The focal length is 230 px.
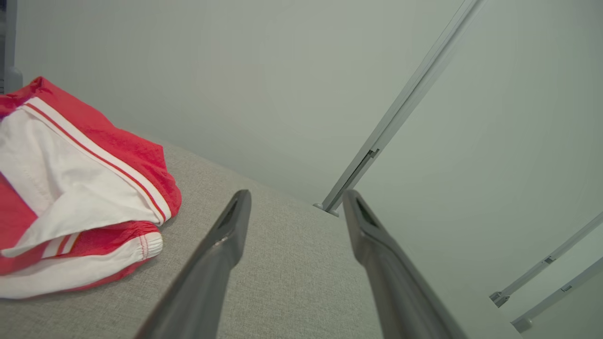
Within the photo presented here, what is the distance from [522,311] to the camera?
102.6cm

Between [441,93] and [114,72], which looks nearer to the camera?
[114,72]

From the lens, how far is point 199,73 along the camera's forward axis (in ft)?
1.948

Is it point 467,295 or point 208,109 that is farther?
point 208,109

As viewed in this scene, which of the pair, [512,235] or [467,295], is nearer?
[467,295]

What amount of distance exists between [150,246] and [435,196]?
2.847 feet

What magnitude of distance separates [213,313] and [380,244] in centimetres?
5.4

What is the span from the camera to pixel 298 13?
1.792 feet

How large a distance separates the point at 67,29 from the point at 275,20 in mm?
509

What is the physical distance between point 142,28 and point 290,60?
1.188ft

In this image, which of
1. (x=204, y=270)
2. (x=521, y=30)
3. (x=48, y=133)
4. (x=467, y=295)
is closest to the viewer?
(x=204, y=270)

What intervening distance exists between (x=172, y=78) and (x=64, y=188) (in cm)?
52.9

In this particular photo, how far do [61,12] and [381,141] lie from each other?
89.6 cm

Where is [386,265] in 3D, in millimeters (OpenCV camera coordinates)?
(25, 25, 68)

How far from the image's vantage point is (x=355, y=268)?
0.361 m

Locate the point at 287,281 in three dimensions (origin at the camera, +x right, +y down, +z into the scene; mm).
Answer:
(-16, 121, 272)

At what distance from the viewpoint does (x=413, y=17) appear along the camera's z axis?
562mm

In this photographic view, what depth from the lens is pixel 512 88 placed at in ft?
2.151

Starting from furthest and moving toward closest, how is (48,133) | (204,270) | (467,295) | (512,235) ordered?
(512,235)
(467,295)
(48,133)
(204,270)

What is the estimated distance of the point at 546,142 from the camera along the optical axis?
0.732 m

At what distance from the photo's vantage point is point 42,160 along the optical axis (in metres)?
0.170

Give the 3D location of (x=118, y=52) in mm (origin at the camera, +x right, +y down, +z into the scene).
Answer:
(-456, -318, 557)

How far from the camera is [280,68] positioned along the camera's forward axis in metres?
0.601
